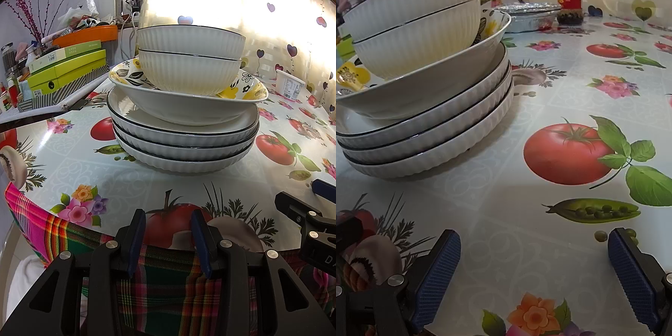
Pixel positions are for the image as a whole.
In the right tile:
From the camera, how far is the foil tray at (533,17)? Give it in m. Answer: 0.386 metres.
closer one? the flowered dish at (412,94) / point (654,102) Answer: the flowered dish at (412,94)
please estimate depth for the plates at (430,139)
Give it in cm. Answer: 14.2 centimetres.
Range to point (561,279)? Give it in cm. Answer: It's about 10.6 centimetres away.
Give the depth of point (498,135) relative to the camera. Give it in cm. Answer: The depth is 19.5 centimetres.
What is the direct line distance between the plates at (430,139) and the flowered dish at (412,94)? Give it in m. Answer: approx 0.031 metres
